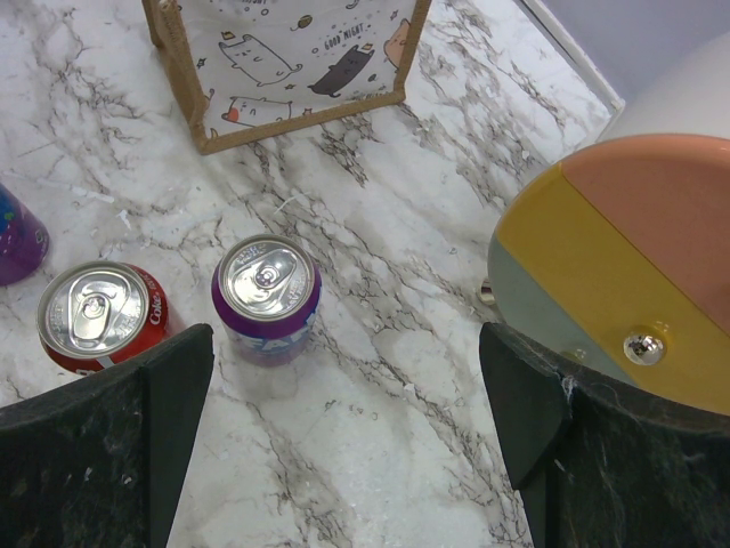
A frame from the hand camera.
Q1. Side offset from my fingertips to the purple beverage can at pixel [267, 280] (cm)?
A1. 4.9 cm left

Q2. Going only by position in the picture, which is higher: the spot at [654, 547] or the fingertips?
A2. the fingertips

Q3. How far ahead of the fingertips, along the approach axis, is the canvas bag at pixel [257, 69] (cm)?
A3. approximately 27.0 cm

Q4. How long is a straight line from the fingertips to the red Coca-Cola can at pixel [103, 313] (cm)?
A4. approximately 15.6 cm

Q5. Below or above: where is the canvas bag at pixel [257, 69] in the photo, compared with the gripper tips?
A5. above

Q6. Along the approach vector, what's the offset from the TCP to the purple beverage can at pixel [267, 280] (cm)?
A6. approximately 8.1 cm

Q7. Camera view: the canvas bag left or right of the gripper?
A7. left

